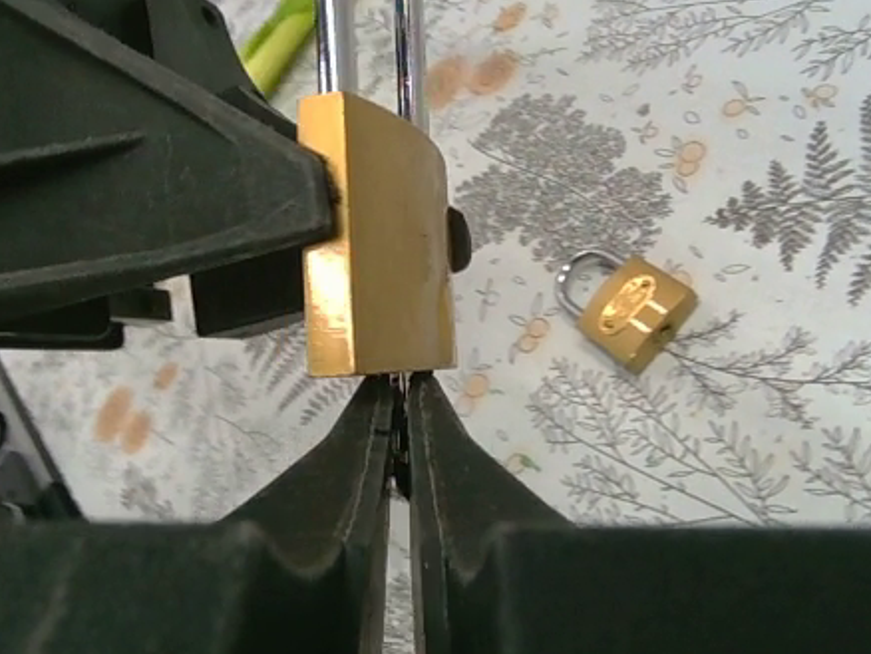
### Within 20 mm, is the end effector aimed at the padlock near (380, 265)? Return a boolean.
False

